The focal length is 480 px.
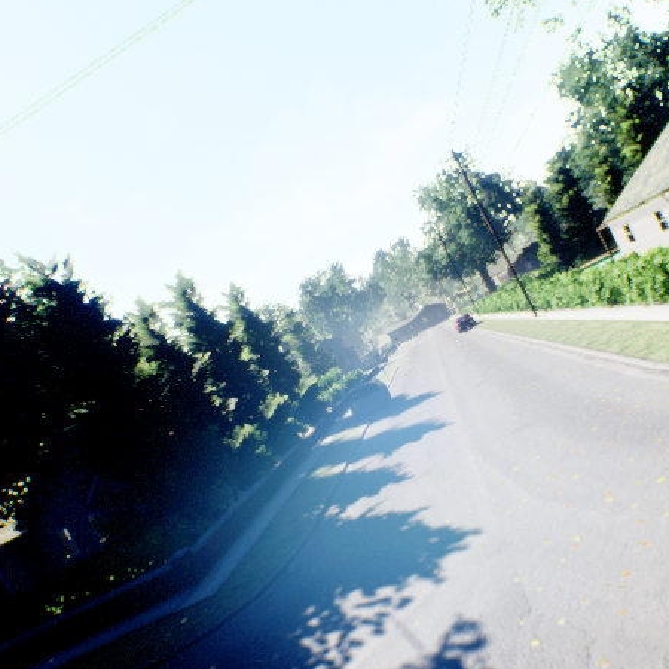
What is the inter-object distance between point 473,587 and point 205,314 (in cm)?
1998

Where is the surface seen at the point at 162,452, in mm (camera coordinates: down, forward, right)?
(3794, 15325, -5385)

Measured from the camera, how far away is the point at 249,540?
13561 mm

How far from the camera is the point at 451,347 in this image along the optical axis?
41324 mm

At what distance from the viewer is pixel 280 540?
11947 millimetres

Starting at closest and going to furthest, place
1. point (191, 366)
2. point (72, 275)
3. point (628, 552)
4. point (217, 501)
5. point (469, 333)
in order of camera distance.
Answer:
point (628, 552)
point (217, 501)
point (72, 275)
point (191, 366)
point (469, 333)

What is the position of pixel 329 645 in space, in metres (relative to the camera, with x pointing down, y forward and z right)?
(4.30, 6.29, -0.07)

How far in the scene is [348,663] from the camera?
18.7 feet

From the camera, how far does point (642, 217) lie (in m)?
32.0

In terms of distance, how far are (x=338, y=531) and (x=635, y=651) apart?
7537 millimetres

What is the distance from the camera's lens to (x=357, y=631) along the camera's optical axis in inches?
247

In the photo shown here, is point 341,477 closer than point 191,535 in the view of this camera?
No

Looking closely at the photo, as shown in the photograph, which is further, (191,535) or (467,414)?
(467,414)

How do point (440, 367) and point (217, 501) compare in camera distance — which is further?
point (440, 367)

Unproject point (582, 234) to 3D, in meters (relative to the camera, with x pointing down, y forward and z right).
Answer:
(-12.87, 60.21, 32.16)

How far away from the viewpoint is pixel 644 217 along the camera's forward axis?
31.8m

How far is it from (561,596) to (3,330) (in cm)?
1744

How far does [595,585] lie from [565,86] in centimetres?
8547

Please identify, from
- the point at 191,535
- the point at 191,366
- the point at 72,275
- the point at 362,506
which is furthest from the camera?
the point at 191,366

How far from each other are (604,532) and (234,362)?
66.9 ft

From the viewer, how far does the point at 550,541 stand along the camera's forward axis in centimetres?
588

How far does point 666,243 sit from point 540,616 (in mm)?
33898

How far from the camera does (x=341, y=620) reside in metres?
6.77
